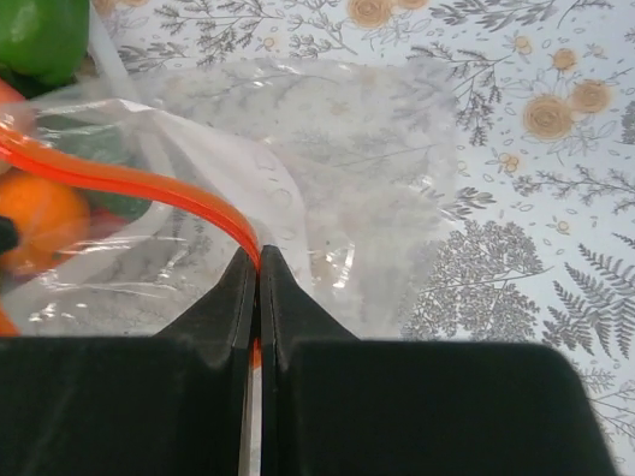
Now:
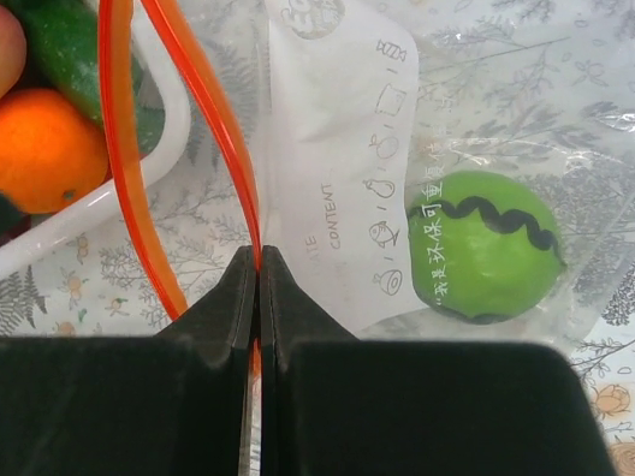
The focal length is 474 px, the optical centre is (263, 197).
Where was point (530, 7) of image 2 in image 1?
[415, 122]
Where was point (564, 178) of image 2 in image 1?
[449, 243]
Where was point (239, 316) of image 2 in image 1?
on the gripper
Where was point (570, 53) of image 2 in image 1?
[444, 154]
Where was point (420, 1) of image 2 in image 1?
[338, 114]
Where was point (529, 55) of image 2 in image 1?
[417, 154]
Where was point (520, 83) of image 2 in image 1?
[412, 174]
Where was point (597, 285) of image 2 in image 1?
[479, 324]
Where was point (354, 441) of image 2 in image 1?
on the gripper
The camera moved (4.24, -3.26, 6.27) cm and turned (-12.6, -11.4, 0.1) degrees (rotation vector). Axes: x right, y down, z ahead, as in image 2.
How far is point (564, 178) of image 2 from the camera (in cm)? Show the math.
Match in image 1: (449, 243)
Lens distortion: small
Corrected for the turn = (449, 243) rotated by (12.6, 11.4, -0.1) degrees = (570, 137)
Shift in y = 137 - 178 = -41 px
Pixels from centre = 137 - 197 = -60 px
Depth = (focal length × move down - pixels from centre × move ahead) / shift = (474 × (-3.26) - (-60) × 6.27) / (-41) = (-1545.24 - (-376.2)) / (-41) = -1169.04 / (-41) = 28.5 cm
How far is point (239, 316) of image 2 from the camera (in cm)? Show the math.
Match in image 1: it moves with the camera, so can't triangulate
Estimated depth ≈ 8.9 cm
